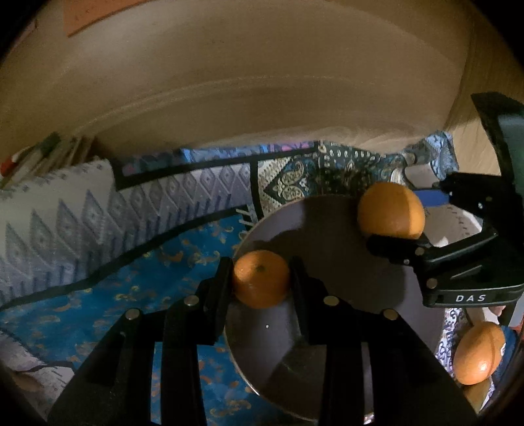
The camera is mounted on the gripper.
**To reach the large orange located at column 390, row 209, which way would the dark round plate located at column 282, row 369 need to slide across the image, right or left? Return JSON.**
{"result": "right"}

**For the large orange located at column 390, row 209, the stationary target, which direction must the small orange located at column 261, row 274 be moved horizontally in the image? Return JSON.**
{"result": "right"}

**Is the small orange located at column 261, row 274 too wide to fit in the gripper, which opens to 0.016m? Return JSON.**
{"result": true}

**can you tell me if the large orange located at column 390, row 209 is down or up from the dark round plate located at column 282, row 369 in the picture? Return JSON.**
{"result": "up"}

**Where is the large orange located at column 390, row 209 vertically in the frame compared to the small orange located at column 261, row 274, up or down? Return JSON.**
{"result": "up"}

